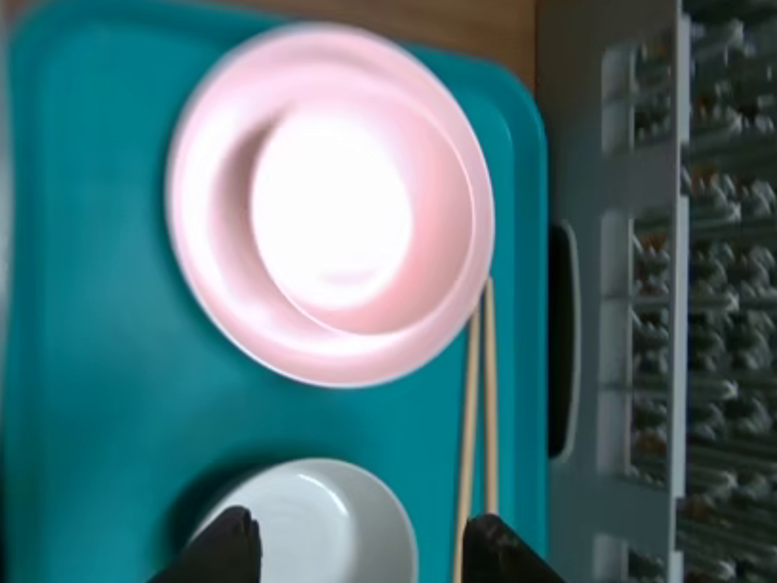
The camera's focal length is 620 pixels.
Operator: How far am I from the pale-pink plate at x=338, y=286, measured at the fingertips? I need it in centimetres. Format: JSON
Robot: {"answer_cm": 24.6}
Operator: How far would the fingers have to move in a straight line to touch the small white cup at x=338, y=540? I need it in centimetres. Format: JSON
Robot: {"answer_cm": 25.9}
